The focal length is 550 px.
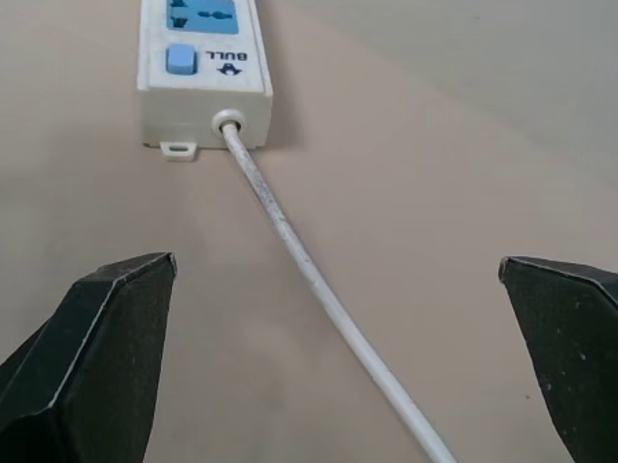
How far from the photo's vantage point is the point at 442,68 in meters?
0.338

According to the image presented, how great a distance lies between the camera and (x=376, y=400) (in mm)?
182

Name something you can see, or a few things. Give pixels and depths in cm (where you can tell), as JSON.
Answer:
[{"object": "cord", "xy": [318, 292]}, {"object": "strip", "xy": [201, 18], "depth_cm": 24.9}]

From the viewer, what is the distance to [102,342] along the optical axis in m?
0.067

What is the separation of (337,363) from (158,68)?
0.138m

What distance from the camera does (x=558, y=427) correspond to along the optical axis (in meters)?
0.086

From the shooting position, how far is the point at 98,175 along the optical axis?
0.220 meters

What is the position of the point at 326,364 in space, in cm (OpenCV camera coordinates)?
(0.6, 4.5, 18.7)

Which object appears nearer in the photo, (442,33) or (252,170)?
(252,170)

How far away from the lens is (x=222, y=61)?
0.763 feet

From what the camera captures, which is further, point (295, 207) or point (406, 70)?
point (406, 70)

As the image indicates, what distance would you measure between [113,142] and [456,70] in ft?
0.706

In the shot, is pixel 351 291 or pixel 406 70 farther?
pixel 406 70

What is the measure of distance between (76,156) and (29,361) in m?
0.179

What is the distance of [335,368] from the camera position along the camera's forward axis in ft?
0.611

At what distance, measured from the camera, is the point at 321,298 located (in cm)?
20.2

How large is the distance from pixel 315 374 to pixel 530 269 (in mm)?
106

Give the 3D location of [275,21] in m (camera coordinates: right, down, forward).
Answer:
(-0.020, -0.129, 0.330)
